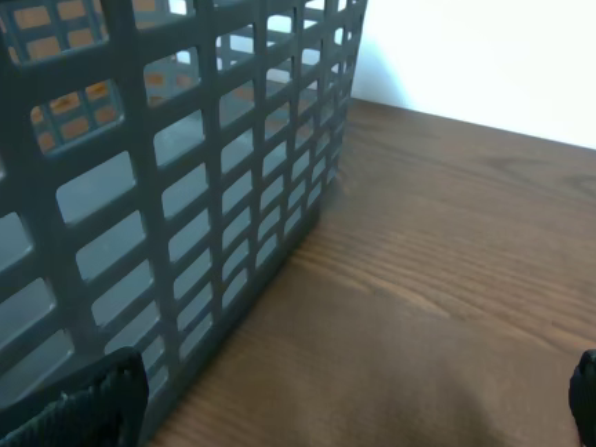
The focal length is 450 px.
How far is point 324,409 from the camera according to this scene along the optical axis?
0.261 metres

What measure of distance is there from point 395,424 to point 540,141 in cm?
44.3

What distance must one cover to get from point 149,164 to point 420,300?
234 millimetres

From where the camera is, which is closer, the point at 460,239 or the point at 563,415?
the point at 563,415

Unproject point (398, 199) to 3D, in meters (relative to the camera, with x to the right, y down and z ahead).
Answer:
(0.100, -0.024, 0.435)

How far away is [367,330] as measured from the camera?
306 millimetres

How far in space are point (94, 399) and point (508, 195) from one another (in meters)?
0.441

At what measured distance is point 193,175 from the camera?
0.653ft

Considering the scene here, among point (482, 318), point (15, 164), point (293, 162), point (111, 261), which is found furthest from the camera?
point (482, 318)

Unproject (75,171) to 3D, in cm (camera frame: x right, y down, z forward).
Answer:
(-6.0, -1.4, 13.0)

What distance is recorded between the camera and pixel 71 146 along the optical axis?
12.6cm

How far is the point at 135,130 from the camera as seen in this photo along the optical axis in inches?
5.71

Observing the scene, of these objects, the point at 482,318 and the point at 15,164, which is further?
the point at 482,318

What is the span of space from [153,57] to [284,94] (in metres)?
0.098

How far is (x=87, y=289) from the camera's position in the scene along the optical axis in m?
0.150

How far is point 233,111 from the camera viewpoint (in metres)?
0.207

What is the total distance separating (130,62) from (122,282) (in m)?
0.085

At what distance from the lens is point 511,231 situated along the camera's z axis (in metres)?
0.393

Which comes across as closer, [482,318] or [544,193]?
[482,318]

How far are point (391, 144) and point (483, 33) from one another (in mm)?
177

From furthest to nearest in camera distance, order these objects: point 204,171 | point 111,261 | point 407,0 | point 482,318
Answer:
point 407,0
point 482,318
point 204,171
point 111,261

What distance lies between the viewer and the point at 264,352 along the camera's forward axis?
29.4cm

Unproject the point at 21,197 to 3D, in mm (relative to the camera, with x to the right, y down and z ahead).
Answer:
(-67, -6, 118)
